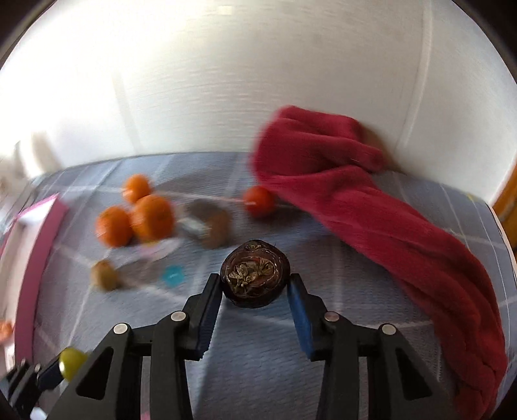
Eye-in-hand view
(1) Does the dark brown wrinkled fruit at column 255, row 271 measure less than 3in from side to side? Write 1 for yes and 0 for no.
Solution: 1
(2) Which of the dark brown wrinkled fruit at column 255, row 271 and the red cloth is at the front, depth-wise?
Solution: the dark brown wrinkled fruit
